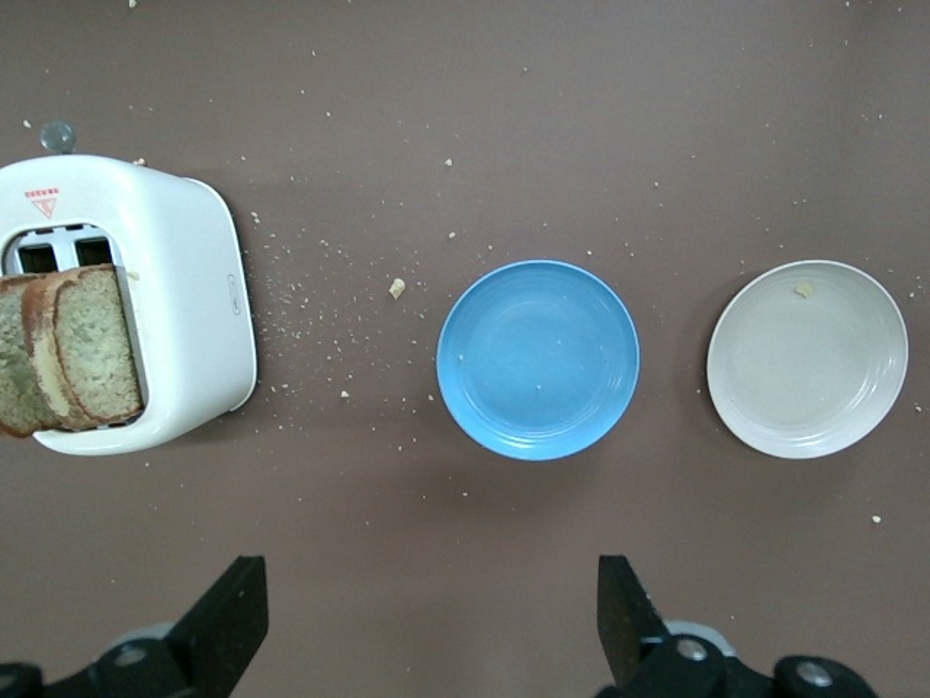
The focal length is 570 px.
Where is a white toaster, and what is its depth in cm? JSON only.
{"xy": [76, 210], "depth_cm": 39.7}
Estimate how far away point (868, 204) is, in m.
0.545
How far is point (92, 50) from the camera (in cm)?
53.2
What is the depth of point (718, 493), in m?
0.588
